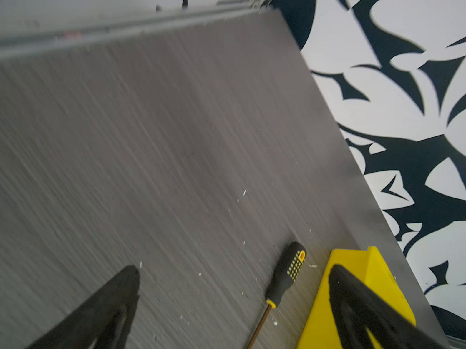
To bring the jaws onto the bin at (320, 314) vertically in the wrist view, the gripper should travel 9.6 in down.
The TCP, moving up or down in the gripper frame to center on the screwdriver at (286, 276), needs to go 6.6 in down.
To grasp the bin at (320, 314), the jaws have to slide right.
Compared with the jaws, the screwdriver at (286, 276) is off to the right.
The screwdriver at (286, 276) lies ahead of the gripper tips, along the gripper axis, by 4.9 in.
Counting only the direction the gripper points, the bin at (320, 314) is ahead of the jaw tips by 4.6 in.
